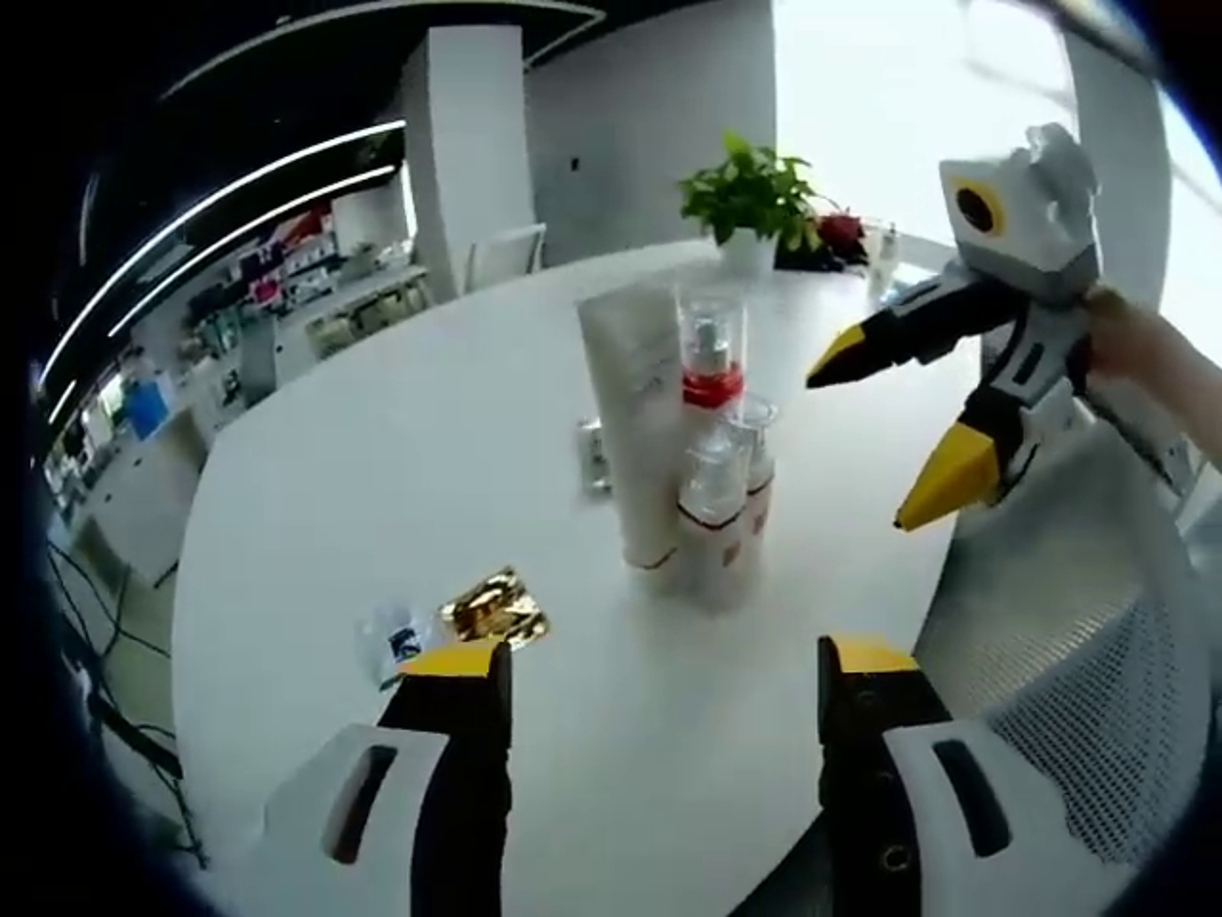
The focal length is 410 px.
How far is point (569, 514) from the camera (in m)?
0.313
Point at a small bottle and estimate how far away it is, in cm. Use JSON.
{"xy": [715, 482], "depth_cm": 17.8}
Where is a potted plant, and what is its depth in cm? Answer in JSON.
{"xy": [749, 199], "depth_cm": 75.6}
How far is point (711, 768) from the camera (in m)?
0.164
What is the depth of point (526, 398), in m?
0.465
